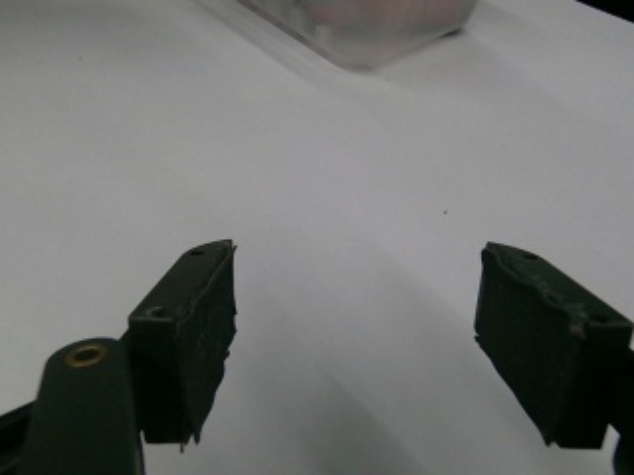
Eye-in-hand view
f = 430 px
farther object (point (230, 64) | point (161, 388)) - point (230, 64)
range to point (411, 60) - 28.3 cm
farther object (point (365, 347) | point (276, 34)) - point (276, 34)
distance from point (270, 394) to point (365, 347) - 3.6 cm
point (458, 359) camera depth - 15.1 cm
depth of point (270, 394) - 13.7 cm
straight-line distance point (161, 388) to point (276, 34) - 27.0 cm
